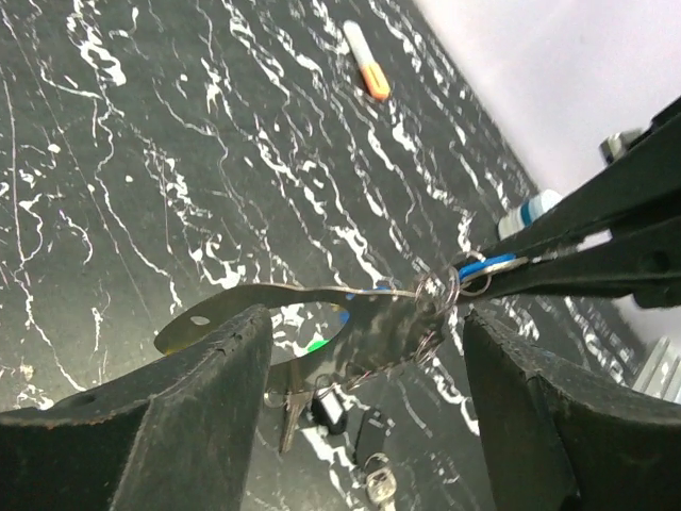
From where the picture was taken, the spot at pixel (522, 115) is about 0.720 meters away.
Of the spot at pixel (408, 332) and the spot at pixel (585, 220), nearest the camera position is the spot at pixel (585, 220).
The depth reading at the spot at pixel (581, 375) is 0.086 meters.
